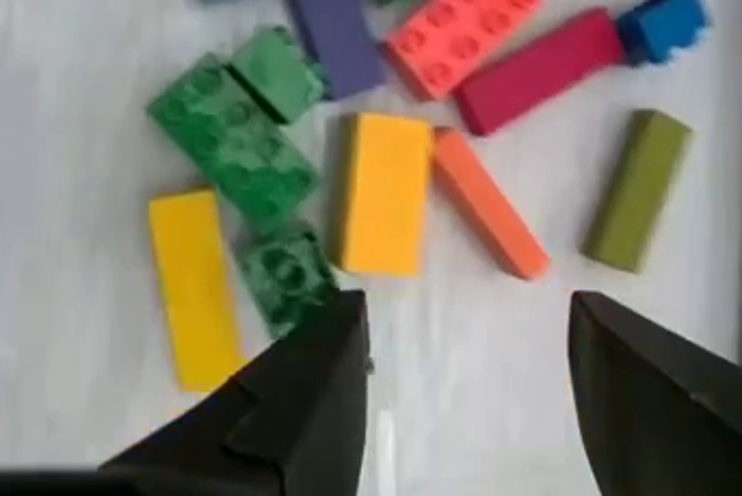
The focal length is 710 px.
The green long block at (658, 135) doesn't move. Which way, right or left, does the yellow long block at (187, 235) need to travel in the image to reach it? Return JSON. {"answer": "right"}
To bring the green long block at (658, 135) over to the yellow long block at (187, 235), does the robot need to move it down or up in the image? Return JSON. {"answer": "down"}
